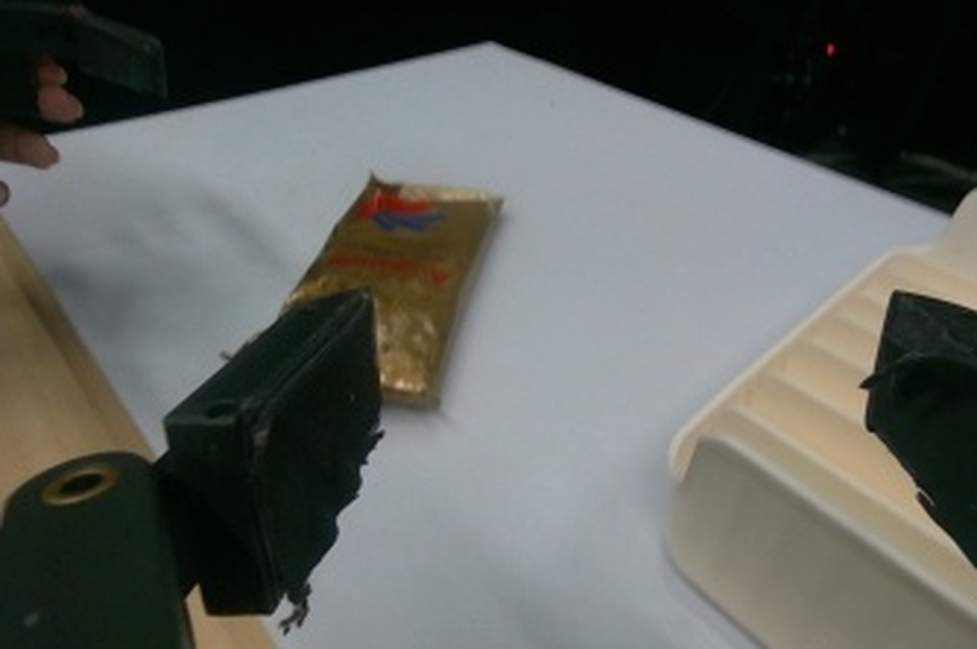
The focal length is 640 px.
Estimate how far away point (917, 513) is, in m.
0.204
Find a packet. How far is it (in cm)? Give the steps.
Position in the image: (405, 247)
Edge pixels: (318, 258), (460, 304)
Apparent span = sqrt((460 - 318)^2 + (304 - 258)^2) = 149 px
Real span ≈ 8.3 cm
Distance = focal length * real span / apparent span = 640 * 8.3 / 149 = 35.7 cm
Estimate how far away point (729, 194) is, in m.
0.485
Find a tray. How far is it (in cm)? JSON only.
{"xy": [808, 545], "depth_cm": 16.7}
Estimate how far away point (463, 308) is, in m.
0.356
